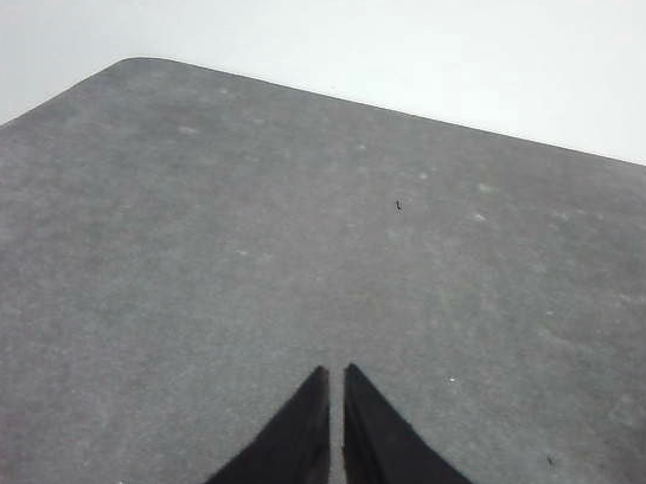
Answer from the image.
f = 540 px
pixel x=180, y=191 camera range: 42.5 centimetres
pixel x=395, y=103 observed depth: 70.3 centimetres
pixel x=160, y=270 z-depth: 33.8 centimetres
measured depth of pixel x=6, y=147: 43.3 centimetres
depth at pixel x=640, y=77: 65.8 centimetres
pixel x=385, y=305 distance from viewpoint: 35.0 centimetres
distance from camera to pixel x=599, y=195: 59.3 centimetres
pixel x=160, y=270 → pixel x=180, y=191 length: 10.5 centimetres
